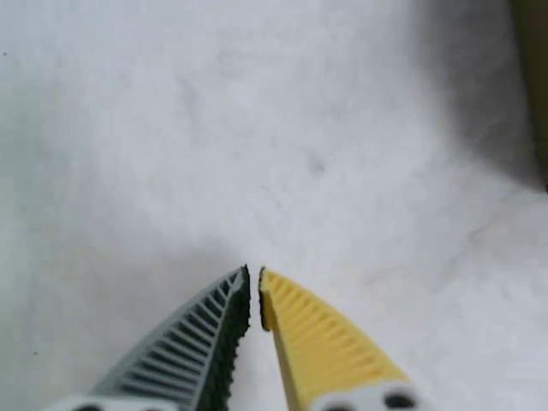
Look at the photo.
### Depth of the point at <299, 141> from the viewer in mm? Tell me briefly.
176 mm or so.

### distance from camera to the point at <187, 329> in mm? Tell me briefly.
Around 104 mm.

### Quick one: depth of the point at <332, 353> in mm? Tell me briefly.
96 mm.

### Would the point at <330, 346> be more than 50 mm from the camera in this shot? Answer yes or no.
yes

